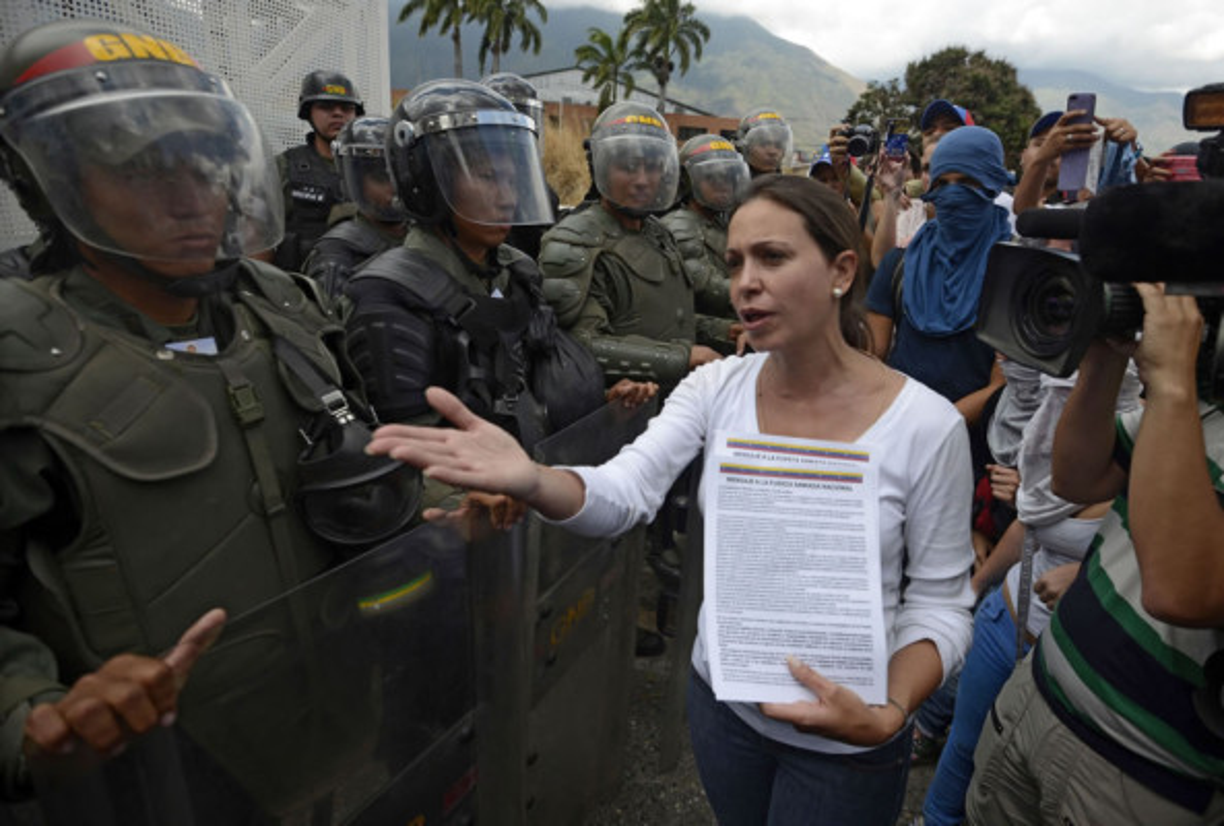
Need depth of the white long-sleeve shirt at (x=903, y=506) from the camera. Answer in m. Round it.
1.08 m
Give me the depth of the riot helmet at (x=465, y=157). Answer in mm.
1634 mm
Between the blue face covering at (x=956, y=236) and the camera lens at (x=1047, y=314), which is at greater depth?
The blue face covering
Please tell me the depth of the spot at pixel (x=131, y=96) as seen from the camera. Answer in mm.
1044 mm
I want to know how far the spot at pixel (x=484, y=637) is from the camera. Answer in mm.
1257 mm
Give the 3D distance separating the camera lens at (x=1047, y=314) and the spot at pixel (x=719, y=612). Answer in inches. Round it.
20 in
